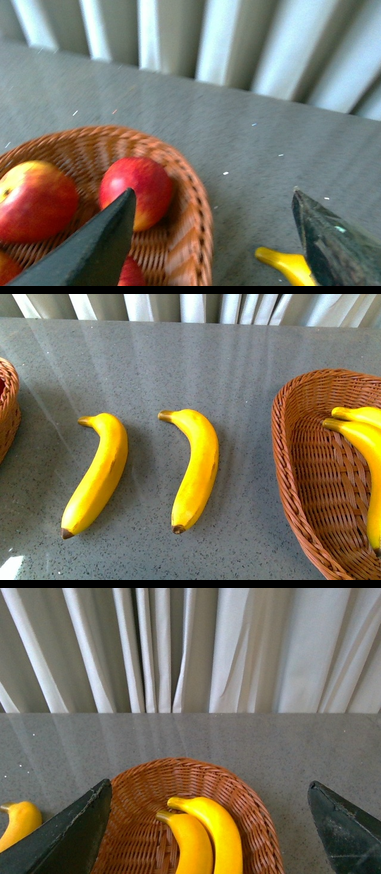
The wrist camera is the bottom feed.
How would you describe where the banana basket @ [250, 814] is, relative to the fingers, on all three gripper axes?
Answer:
Right: 0.070 metres / down: 0.180 metres / forward: 0.142 metres
